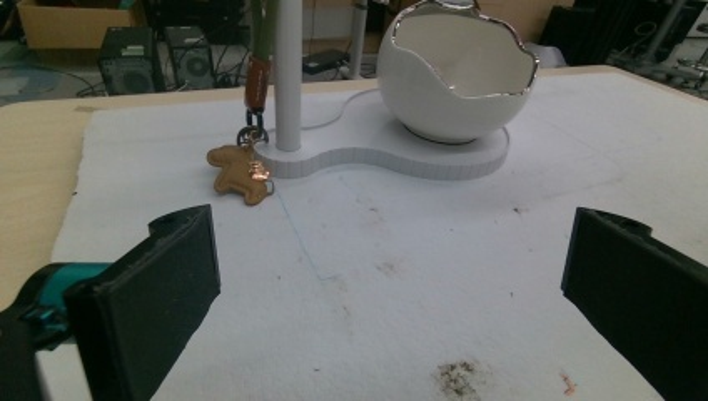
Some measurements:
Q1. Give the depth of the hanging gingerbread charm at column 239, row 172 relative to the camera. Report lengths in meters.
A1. That's 0.265 meters.

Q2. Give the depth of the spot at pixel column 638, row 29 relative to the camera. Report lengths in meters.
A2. That's 2.962 meters.

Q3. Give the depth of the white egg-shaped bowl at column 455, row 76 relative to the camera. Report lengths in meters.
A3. That's 0.369 meters.

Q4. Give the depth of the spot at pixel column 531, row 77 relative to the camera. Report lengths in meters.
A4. That's 0.299 meters.

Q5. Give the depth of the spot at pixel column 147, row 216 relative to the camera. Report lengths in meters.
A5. That's 0.236 meters.

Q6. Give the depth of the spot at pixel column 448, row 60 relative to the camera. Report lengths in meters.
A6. That's 0.365 meters.

